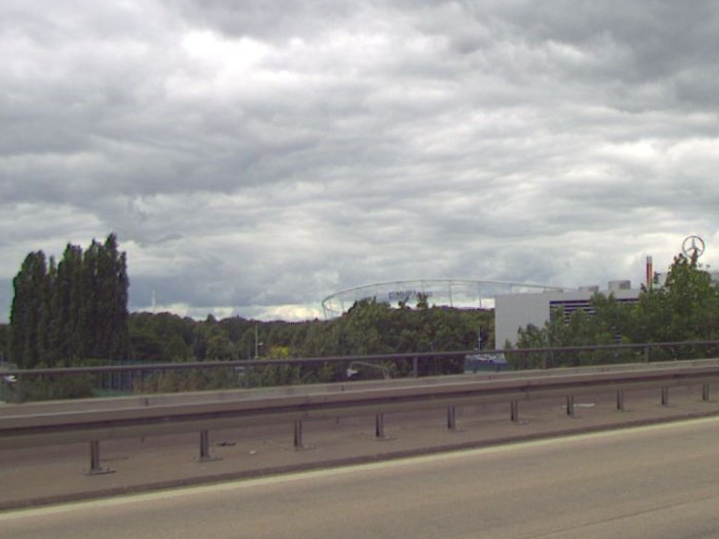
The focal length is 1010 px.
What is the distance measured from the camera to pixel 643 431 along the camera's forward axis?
13.7 metres

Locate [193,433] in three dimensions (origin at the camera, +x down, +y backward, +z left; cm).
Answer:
(192, -1216, 202)

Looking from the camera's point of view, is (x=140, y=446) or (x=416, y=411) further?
(x=416, y=411)

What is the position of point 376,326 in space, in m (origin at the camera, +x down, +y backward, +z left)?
(3.02, -55.04, -0.95)

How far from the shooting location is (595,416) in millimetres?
15022

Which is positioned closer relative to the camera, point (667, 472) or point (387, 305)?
point (667, 472)

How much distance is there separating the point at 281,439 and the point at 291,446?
64 centimetres

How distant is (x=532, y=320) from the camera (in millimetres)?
38230

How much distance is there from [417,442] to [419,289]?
4474cm

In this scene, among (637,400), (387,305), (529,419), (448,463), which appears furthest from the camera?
(387,305)

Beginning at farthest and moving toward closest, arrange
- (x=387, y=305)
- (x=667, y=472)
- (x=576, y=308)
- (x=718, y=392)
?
(x=387, y=305), (x=576, y=308), (x=718, y=392), (x=667, y=472)

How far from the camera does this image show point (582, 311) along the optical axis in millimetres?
38794

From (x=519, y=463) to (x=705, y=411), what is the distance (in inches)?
262

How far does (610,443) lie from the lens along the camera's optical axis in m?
12.6

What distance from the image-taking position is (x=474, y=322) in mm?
57889

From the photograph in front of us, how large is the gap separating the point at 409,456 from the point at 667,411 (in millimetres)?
5898

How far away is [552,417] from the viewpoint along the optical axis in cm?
1486

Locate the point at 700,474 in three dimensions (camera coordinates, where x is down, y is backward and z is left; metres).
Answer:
(1.96, -10.04, -3.38)

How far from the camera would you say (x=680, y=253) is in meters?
38.2

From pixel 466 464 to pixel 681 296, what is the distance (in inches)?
1120

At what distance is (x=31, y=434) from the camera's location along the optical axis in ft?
31.1

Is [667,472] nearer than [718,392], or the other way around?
[667,472]

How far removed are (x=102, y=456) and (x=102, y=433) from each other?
4.03 feet
